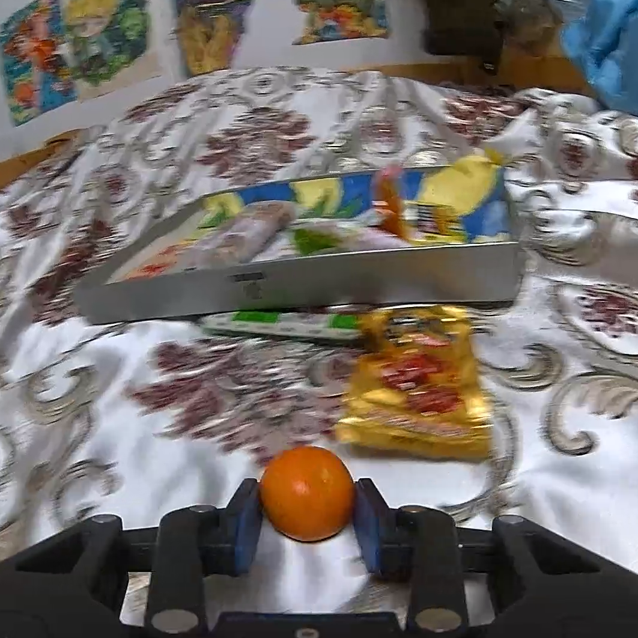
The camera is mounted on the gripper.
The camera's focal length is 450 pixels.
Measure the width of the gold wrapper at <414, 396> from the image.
about 5.9 cm
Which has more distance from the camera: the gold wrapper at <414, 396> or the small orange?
the gold wrapper
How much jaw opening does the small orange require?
about 2.8 cm
